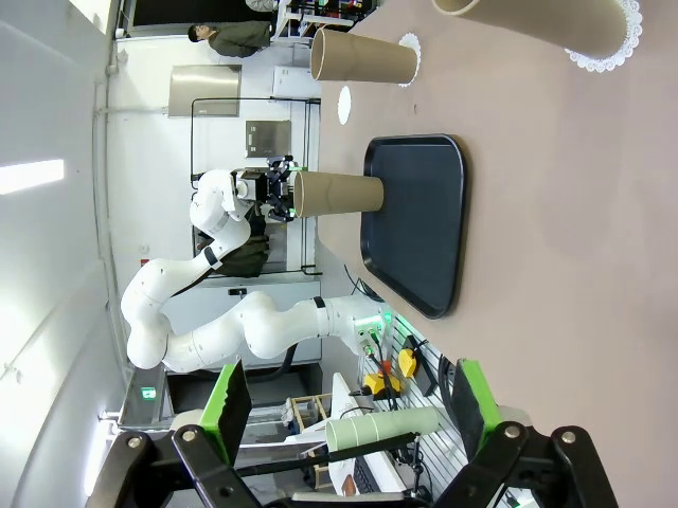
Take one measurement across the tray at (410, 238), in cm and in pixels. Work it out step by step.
Actual size ~ 26.5 cm
Opposite edges: (409, 303), (418, 136)
Size in the image = sqrt((418 - 409)**2 + (303 - 136)**2) = 167 px
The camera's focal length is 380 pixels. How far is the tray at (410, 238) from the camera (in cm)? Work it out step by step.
Distance = focal length * actual size / size in the image = 380 * 26.5 / 167 = 60.3 cm
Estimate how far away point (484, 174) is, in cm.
43.2
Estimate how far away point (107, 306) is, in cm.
372.5
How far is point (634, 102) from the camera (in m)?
0.224
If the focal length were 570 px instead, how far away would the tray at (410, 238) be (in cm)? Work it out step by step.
Distance = focal length * actual size / size in the image = 570 * 26.5 / 167 = 90.4 cm
